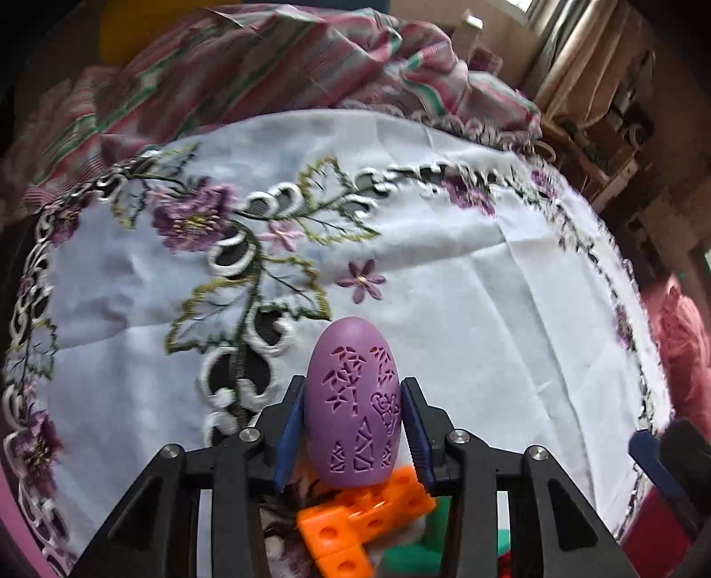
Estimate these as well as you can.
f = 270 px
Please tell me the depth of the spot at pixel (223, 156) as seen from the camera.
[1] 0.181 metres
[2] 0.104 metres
[1]
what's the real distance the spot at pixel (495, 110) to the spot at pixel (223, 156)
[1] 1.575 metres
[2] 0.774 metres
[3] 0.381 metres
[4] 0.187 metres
[3]
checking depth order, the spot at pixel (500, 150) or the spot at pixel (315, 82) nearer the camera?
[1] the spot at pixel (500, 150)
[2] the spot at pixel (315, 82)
[2]
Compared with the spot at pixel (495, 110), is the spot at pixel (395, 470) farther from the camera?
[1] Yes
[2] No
[2]
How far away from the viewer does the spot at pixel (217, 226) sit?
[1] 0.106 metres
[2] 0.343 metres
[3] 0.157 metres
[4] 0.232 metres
[3]
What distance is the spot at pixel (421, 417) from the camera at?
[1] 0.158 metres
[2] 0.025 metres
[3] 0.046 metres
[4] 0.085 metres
[4]
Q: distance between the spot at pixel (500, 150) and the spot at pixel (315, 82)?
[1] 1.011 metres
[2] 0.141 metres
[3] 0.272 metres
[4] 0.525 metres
[3]
